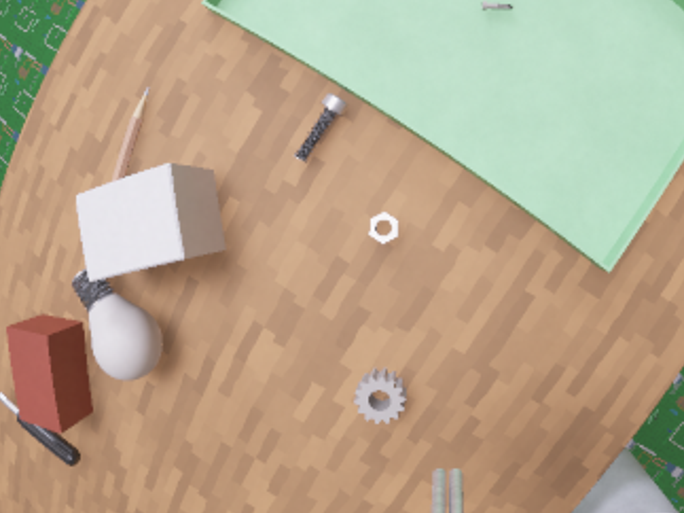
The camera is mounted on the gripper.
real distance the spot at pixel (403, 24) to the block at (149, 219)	19.0 cm
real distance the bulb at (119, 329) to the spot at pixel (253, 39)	20.4 cm
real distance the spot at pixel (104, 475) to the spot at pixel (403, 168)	35.7 cm
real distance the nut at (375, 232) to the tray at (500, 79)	12.1 cm
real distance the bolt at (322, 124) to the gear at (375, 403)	17.7 cm
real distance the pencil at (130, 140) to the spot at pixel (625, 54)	33.7 cm
